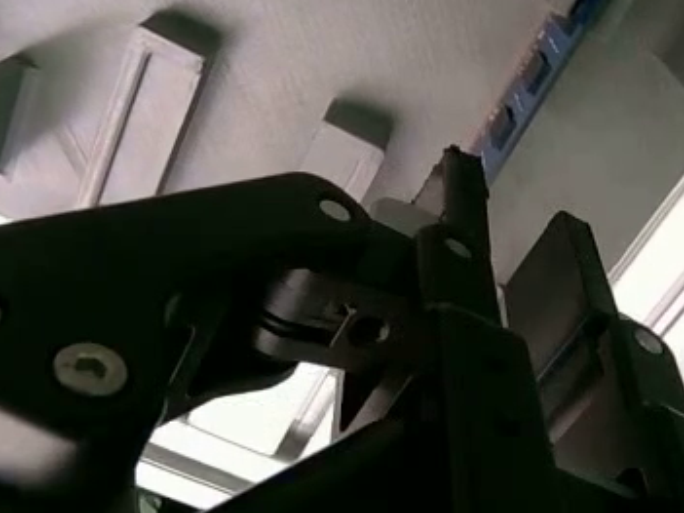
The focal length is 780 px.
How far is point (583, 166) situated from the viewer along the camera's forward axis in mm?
197

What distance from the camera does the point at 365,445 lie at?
0.272 ft

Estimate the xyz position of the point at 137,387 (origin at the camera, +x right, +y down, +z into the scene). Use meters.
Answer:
(-0.019, 0.012, 0.075)

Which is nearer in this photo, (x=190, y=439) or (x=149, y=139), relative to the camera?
(x=149, y=139)

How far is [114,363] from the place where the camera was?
77mm

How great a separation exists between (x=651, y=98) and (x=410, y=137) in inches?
2.44

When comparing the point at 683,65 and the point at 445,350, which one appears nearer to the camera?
the point at 445,350

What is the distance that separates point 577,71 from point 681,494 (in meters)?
0.128

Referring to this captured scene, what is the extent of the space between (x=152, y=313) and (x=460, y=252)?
51 mm

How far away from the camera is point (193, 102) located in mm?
197

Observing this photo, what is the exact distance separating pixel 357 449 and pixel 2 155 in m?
0.169

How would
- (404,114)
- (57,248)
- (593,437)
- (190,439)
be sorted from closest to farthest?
(57,248)
(593,437)
(404,114)
(190,439)

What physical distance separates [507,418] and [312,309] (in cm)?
3.5

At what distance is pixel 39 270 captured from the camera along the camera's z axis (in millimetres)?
84

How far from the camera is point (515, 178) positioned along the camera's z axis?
20.2 cm

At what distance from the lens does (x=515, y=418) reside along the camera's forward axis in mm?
84

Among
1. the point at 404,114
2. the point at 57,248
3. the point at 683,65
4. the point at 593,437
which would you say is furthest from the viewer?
the point at 404,114

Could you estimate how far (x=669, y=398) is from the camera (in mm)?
108

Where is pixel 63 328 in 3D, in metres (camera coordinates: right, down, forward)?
(-0.027, 0.007, 0.078)

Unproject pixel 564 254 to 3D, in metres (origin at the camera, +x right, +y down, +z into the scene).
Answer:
(0.042, 0.000, 0.141)

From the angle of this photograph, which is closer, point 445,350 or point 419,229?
point 445,350

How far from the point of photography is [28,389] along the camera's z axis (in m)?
0.071

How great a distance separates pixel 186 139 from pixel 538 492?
156 millimetres
